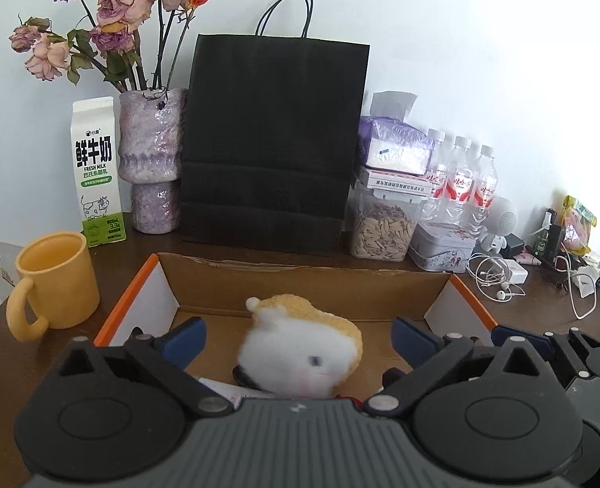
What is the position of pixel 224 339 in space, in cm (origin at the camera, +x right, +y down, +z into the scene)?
(-7.6, 9.6, 27.5)

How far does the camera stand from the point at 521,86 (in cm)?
42.6

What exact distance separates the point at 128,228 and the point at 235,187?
0.743 ft

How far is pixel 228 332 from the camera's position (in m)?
0.284

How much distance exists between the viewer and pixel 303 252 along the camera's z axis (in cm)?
46.3

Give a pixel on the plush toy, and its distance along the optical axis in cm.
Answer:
[301, 346], 20.1 cm

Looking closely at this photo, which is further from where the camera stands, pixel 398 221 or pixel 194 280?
pixel 398 221

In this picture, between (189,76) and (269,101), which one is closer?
(269,101)

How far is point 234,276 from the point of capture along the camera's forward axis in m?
0.285

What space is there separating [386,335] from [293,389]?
0.152 meters

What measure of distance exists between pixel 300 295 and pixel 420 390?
9.45 inches

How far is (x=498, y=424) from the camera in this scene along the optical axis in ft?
0.140

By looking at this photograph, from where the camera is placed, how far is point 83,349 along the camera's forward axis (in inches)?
2.75

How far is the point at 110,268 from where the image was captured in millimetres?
352

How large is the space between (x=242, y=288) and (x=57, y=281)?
199 millimetres

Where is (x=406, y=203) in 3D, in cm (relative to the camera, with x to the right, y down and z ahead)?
(16.1, -6.1, 41.7)

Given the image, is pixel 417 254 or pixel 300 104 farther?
pixel 417 254

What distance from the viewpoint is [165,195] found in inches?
17.32

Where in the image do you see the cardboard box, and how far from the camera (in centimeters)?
(301, 278), 29.1 centimeters

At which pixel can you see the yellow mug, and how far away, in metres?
[53,278], 0.210 metres
